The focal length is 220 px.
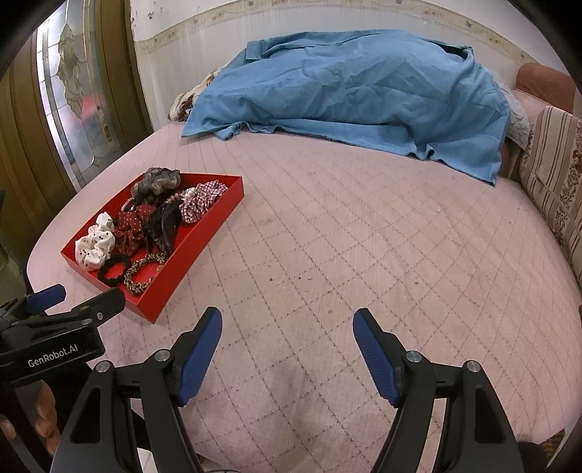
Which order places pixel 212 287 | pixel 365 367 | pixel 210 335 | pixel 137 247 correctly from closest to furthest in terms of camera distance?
1. pixel 210 335
2. pixel 365 367
3. pixel 212 287
4. pixel 137 247

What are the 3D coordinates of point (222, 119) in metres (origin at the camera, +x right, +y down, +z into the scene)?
(-0.197, -0.402, 0.576)

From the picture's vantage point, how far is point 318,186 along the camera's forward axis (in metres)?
0.352

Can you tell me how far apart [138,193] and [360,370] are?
372 mm

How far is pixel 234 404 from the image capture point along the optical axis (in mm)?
145

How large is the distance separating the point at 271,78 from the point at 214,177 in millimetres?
454

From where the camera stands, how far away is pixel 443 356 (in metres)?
0.154

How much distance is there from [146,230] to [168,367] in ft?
0.765

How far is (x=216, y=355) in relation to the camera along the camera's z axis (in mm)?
173

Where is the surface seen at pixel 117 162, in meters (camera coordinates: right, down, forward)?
(-0.607, -0.316, 0.580)

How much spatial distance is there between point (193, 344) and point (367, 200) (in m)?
0.318

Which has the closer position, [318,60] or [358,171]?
[358,171]

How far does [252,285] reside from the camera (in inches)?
8.82

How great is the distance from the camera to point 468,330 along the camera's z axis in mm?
166

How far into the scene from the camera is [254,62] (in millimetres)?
601

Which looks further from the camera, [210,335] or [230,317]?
[230,317]

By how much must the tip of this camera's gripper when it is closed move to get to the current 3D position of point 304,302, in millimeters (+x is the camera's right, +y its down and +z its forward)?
(15, 13, 79)

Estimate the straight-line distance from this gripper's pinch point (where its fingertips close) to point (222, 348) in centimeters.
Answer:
9.0

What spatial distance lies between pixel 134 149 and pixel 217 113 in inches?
14.24

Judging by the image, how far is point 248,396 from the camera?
5.90 inches

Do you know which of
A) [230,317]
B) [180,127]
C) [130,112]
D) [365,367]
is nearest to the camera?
[365,367]

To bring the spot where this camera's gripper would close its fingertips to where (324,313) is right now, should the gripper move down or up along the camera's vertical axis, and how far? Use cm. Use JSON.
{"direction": "down", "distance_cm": 2.1}

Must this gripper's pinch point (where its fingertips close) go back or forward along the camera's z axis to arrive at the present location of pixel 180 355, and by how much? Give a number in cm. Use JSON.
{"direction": "back", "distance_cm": 6.0}

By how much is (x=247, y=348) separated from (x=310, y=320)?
61 mm

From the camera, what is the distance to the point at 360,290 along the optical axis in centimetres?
21.5

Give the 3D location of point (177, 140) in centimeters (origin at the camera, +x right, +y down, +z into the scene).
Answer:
(-35.1, -35.4, 59.0)

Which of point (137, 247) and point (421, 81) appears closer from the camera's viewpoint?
point (137, 247)
